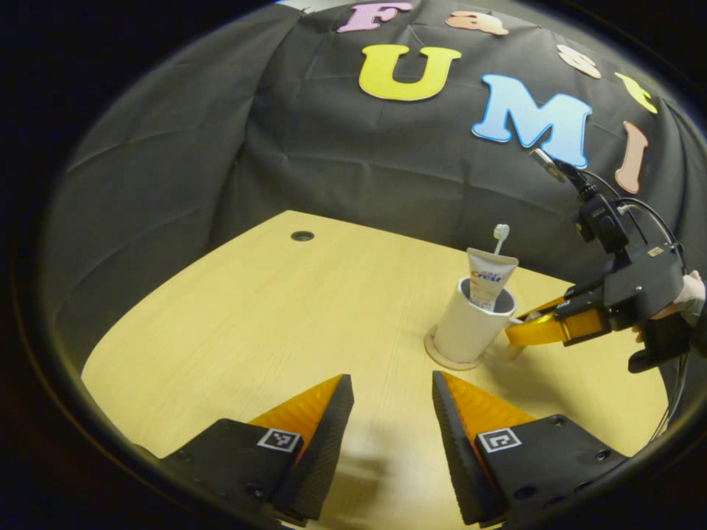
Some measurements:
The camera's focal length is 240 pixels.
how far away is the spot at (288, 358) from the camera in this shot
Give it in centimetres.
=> About 29.0 centimetres
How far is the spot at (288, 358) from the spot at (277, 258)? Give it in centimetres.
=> About 28.5 centimetres
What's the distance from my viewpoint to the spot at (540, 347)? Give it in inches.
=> About 12.6 inches
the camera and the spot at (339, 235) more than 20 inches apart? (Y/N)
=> Y
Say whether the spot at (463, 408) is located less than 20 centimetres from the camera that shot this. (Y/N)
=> Y
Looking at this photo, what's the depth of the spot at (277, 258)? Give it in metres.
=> About 0.512 metres
